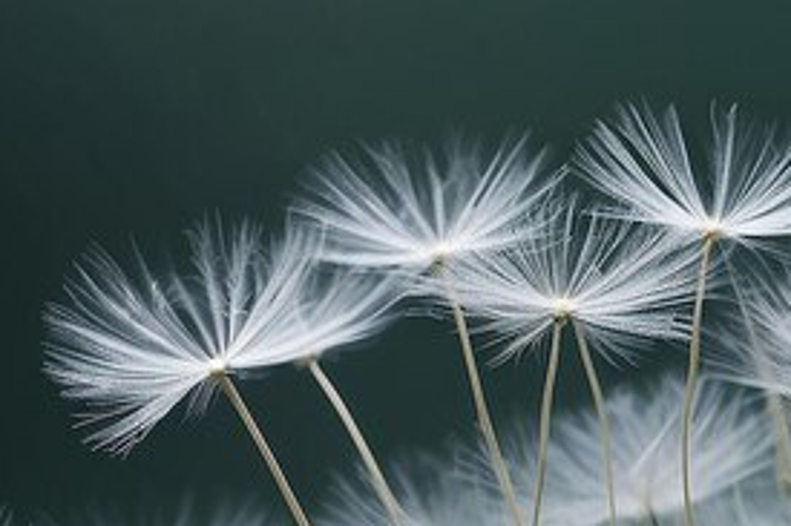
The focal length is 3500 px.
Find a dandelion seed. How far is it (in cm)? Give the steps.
Pixel: (197, 326)
Edge pixels: (47, 372), (386, 294)
Size in the image = √((386 − 47)² + (372 − 294)²) = 348 px
True size ≈ 1.0 cm
Distance = focal length × true size ÷ size in the image = 3500 × 1.0 ÷ 348 = 10.1 cm
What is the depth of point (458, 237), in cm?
10.1
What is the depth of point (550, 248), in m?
0.10
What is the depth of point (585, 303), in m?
0.10
